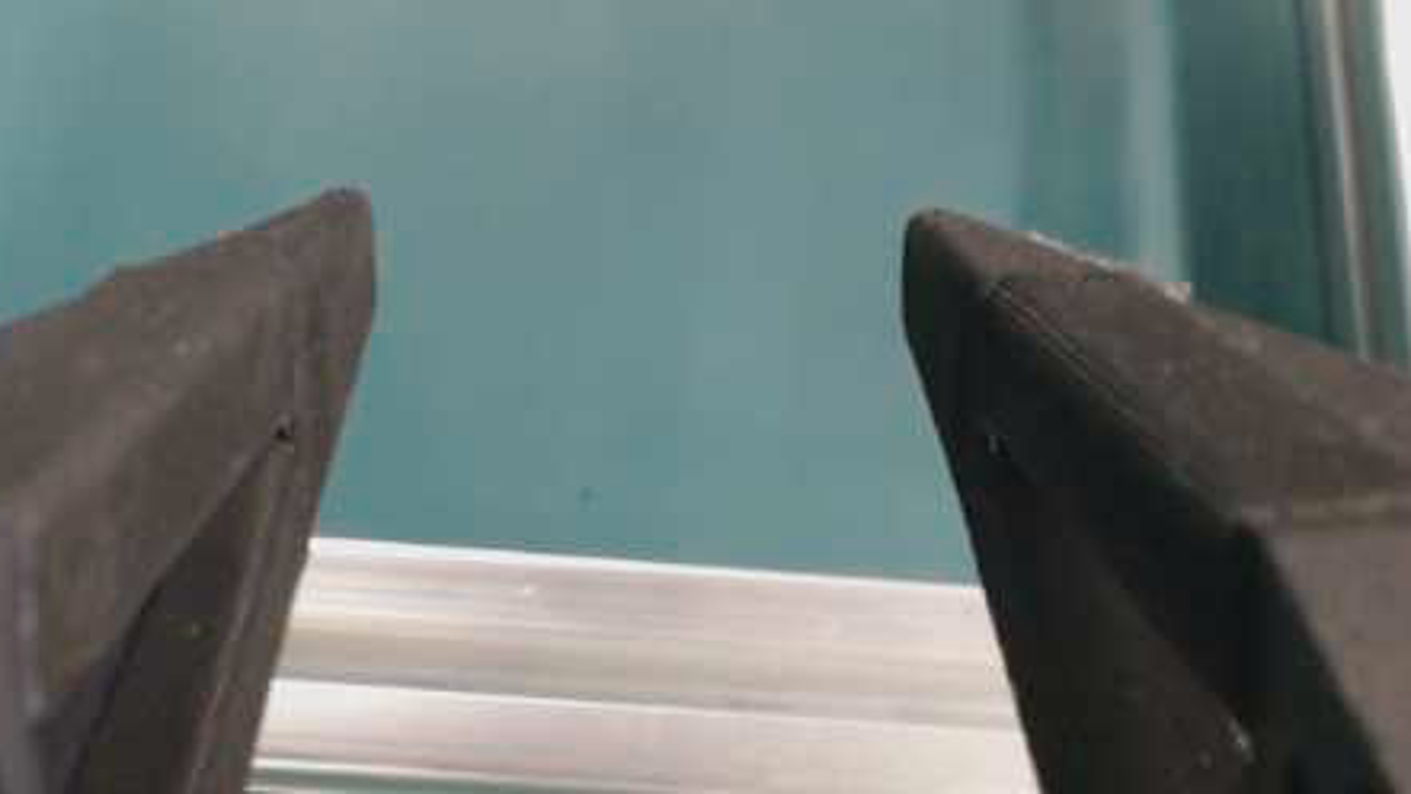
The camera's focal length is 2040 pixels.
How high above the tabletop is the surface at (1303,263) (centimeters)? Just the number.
0.0
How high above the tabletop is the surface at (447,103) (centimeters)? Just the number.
0.0
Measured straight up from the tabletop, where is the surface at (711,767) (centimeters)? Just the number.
2.9
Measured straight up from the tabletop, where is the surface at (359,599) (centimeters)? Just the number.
2.8
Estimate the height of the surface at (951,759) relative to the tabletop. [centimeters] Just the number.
3.0
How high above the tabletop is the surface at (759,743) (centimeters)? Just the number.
2.9
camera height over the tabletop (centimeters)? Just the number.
29.0
